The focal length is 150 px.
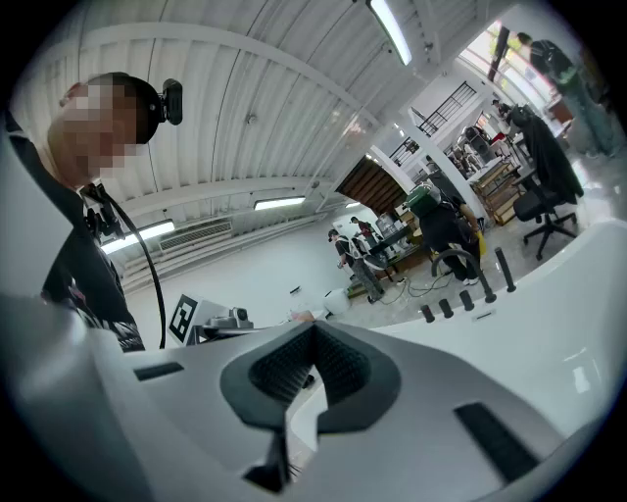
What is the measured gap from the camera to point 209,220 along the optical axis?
1930 millimetres

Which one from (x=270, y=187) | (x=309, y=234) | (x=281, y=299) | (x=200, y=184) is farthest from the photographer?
(x=309, y=234)

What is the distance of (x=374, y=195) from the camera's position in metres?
3.53

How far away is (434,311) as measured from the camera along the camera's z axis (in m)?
1.16

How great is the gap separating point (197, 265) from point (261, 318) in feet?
5.24

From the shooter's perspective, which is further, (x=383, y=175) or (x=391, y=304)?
(x=383, y=175)

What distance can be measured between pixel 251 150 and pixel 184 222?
137.5 cm

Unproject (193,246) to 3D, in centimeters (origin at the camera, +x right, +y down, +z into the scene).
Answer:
(-194.4, -2.2, 198.7)

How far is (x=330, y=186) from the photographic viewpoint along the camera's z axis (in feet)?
10.82

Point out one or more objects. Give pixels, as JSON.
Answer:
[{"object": "faucet", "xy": [486, 284]}]

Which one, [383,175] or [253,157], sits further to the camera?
[383,175]

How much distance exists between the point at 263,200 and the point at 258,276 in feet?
5.33

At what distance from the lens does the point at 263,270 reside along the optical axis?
10.124 ft

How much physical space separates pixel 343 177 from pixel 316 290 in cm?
268.1

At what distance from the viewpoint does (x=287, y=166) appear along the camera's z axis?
218.0 centimetres

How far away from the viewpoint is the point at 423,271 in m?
2.04

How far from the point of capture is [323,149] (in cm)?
227.7

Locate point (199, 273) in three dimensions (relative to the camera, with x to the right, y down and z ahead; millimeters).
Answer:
(-2244, 490, 2436)
